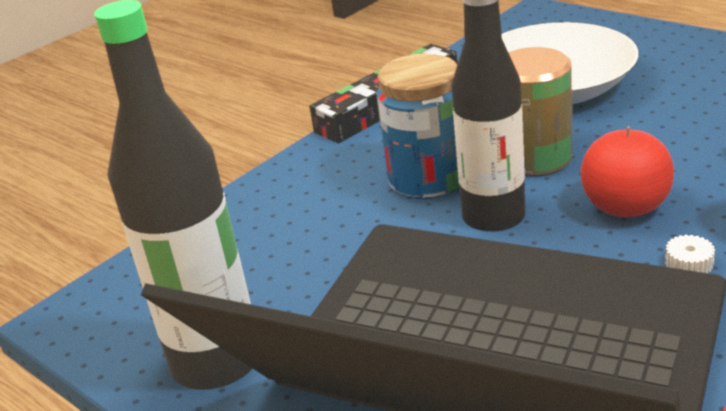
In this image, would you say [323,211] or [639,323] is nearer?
[639,323]

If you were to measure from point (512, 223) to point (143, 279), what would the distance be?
1.139 ft

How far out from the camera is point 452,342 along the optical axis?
73.2cm

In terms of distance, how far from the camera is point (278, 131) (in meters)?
2.597

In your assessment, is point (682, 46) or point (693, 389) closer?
point (693, 389)

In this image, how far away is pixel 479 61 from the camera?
2.585ft

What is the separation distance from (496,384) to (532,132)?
439 millimetres

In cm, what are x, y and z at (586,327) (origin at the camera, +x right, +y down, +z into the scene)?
(17.2, 9.4, 72.7)

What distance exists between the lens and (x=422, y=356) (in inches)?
19.75

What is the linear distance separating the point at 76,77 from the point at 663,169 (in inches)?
102.05

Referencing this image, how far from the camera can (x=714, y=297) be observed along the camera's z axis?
73.9 centimetres

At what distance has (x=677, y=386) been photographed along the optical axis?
666 mm

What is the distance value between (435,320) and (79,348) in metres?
0.304

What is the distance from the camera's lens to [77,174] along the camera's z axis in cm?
253.6

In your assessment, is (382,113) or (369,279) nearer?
(369,279)

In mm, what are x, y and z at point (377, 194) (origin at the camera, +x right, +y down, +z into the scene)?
(14, -11, 947)

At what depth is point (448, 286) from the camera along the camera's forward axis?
79.2 centimetres

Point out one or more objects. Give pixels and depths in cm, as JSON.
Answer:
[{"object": "gear", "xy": [690, 253], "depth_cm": 78.2}, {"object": "laptop", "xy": [482, 313], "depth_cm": 75.7}]
